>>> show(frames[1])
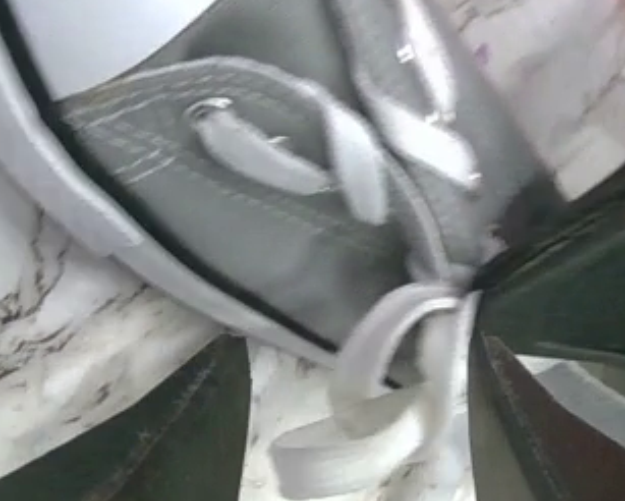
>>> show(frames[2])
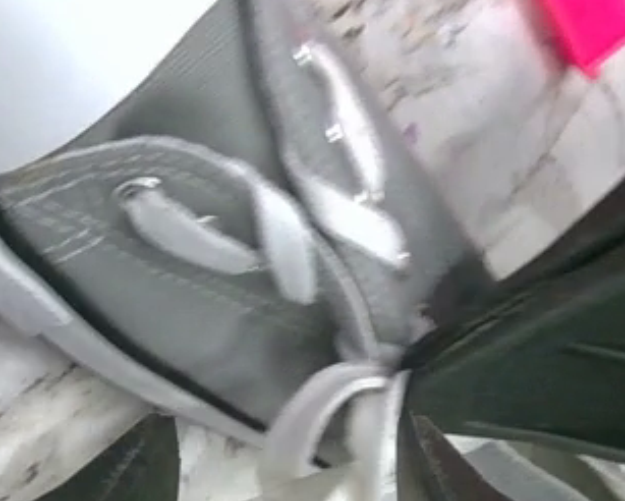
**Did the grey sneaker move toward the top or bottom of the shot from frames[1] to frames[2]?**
bottom

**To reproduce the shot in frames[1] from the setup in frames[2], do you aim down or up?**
down

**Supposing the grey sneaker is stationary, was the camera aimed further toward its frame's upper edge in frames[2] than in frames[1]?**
yes

